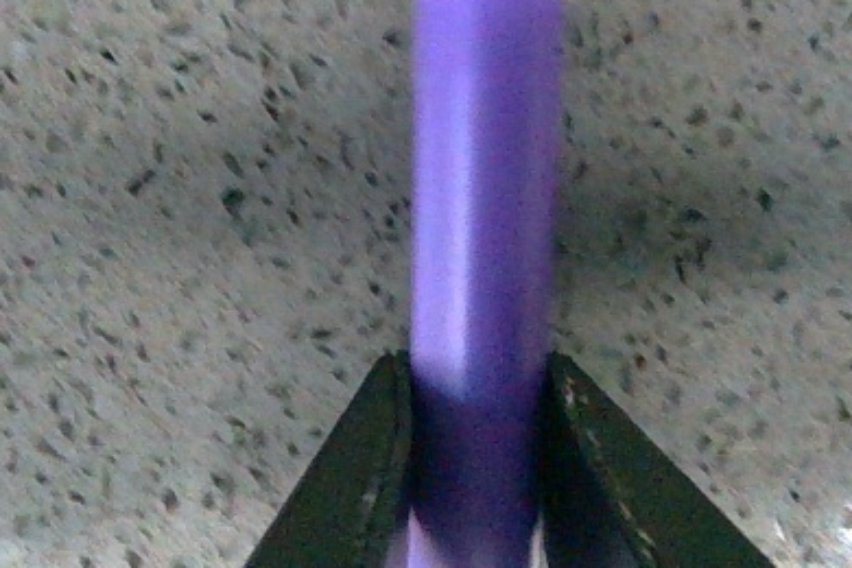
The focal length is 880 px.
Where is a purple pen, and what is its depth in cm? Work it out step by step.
Pixel: (488, 12)
Edge pixels: (411, 329), (549, 331)
Size in the image = √((549 - 411)² + (331 - 329)²) = 138 px
Real size ≈ 1.5 cm
Depth = focal length · real size / size in the image = 880 · 1.5 / 138 = 9.6 cm
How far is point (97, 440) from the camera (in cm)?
10.7
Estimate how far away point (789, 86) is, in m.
0.100
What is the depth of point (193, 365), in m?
0.105
